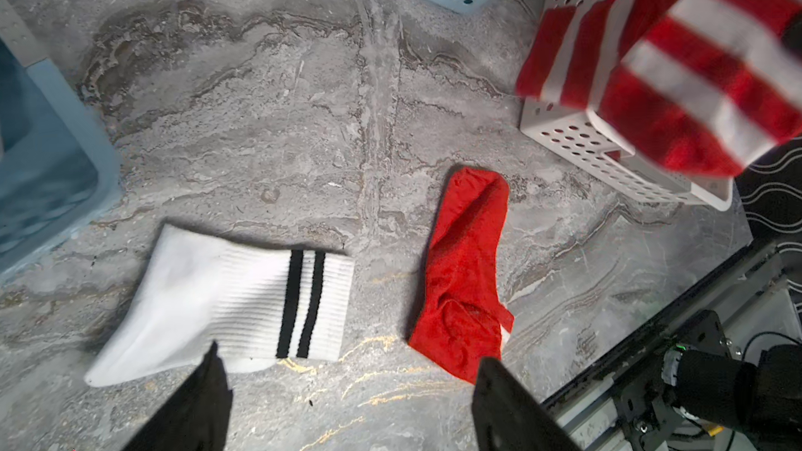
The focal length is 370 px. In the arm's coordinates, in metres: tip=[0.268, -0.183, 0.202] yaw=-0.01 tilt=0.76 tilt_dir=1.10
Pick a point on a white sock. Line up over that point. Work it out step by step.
White sock: pixel (244, 296)
Where the gripper would land: (252, 297)
Error right in the image ≈ -0.006 m
Error up in the image ≈ 0.001 m
Image right, in the arm's axes = (cos(yaw), sin(yaw)) = (cos(-0.01), sin(-0.01)) = (1.000, -0.010)
Image up, in the arm's axes = (-sin(yaw), cos(yaw)) = (0.010, 1.000)
Move = error right × image right + error up × image up = -0.006 × (1.000, -0.010) + 0.001 × (0.010, 1.000) = (-0.006, 0.001) m
Target = tip + move = (0.268, -0.183) + (-0.006, 0.001) = (0.262, -0.182) m
Length of the move = √((-0.006)² + 0.001²) = 0.006 m
Lined up already (within 0.02 m)? 0.006 < 0.02, so yes
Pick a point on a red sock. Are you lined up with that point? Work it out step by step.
Red sock: pixel (463, 320)
Where the gripper would land: (252, 297)
Error right in the image ≈ 0.167 m
Error up in the image ≈ -0.023 m
Image right, in the arm's axes = (cos(yaw), sin(yaw)) = (cos(-0.01), sin(-0.01)) = (1.000, -0.010)
Image up, in the arm's axes = (-sin(yaw), cos(yaw)) = (0.010, 1.000)
Move = error right × image right + error up × image up = 0.167 × (1.000, -0.010) + (-0.023) × (0.010, 1.000) = (0.167, -0.025) m
Target = tip + move = (0.268, -0.183) + (0.167, -0.025) = (0.435, -0.208) m
Length of the move = √(0.167² + (-0.025)²) = 0.169 m
Lined up (within 0.02 m)? 0.169 ≥ 0.02, so no
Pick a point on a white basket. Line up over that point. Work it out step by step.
White basket: pixel (575, 134)
Where the gripper would land: (252, 297)
Error right in the image ≈ 0.280 m
Error up in the image ≈ 0.128 m
Image right, in the arm's axes = (cos(yaw), sin(yaw)) = (cos(-0.01), sin(-0.01)) = (1.000, -0.010)
Image up, in the arm's axes = (-sin(yaw), cos(yaw)) = (0.010, 1.000)
Move = error right × image right + error up × image up = 0.280 × (1.000, -0.010) + 0.128 × (0.010, 1.000) = (0.281, 0.125) m
Target = tip + move = (0.268, -0.183) + (0.281, 0.125) = (0.549, -0.058) m
Length of the move = √(0.281² + 0.125²) = 0.308 m
Lined up already (within 0.02 m)? 0.308 ≥ 0.02, so no
